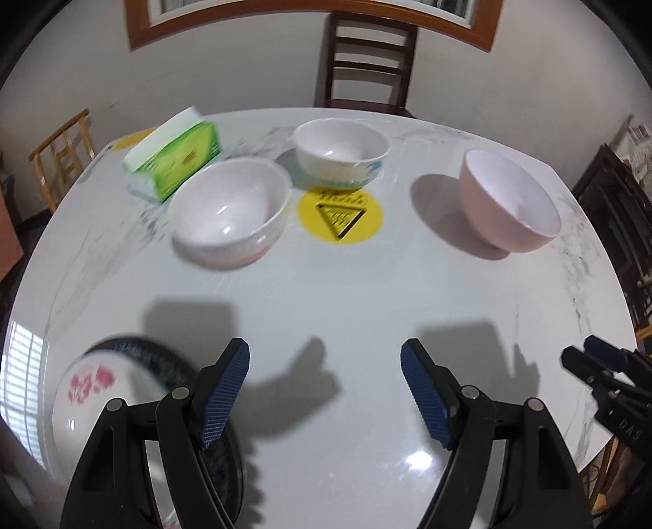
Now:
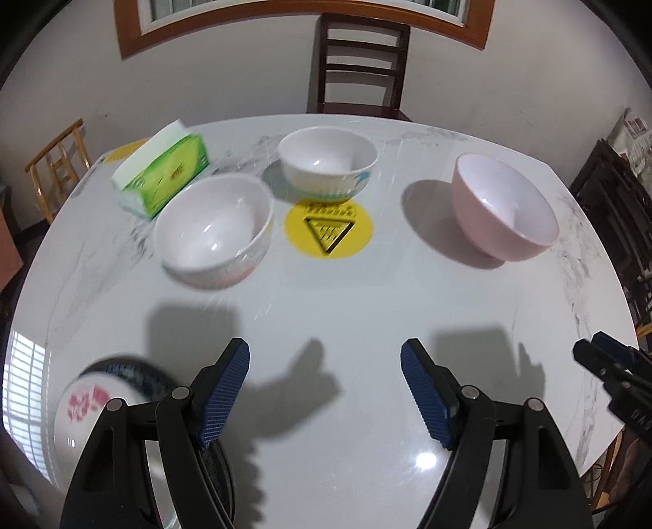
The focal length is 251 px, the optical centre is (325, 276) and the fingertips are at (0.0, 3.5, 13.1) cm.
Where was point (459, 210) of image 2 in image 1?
[465, 203]
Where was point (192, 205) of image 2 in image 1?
[208, 186]
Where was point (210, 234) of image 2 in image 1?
[224, 216]
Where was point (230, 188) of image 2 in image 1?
[246, 172]
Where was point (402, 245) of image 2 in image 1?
[410, 234]
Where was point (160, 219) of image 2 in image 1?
[174, 199]
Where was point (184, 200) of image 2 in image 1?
[200, 180]
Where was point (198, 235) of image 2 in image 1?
[212, 216]
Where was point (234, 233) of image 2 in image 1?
[248, 217]
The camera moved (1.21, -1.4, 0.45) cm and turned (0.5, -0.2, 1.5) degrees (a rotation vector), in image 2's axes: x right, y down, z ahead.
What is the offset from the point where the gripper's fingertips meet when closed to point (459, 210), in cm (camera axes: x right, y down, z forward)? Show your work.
In image 1: (465, 203)
Lens distortion: too large to triangulate
Depth ≈ 23.2 cm
Right of the camera ≈ 14.2 cm
Down from the camera ≈ -6.9 cm
From the fingertips = (right, down, depth) - fingertips = (14.2, -6.9, 23.2) - (0.0, 3.5, 13.1) = (14.2, -10.4, 10.1) cm
Is that point where the fingertips would close? no
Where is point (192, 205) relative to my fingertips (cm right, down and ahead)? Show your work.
In image 1: (208, 186)
Lens distortion: too large to triangulate
Depth ≈ 22.1 cm
Right of the camera ≈ -13.4 cm
Down from the camera ≈ -7.1 cm
From the fingertips = (right, down, depth) - fingertips = (-13.4, -7.1, 22.1) - (0.0, 3.5, 13.1) = (-13.4, -10.6, 9.0) cm
Is that point where the fingertips would close? no
